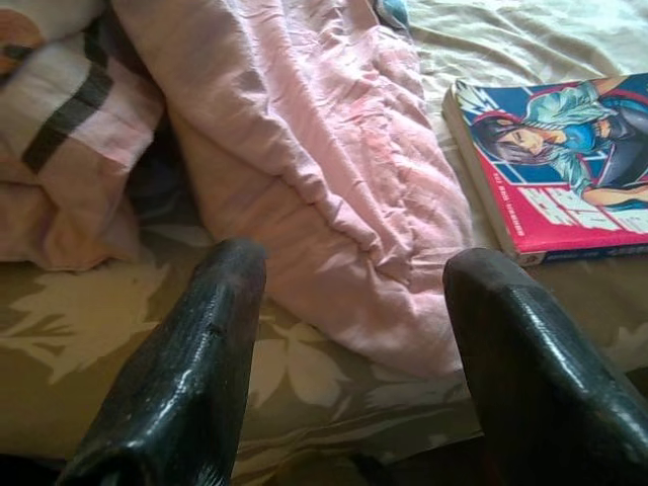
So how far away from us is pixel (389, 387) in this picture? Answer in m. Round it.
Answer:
0.24 m
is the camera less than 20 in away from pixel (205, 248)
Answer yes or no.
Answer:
yes
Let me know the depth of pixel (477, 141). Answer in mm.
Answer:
280 mm
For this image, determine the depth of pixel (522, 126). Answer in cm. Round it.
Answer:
30 cm
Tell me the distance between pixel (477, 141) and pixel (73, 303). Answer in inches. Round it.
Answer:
11 in
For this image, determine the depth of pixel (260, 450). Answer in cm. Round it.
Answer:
26 cm
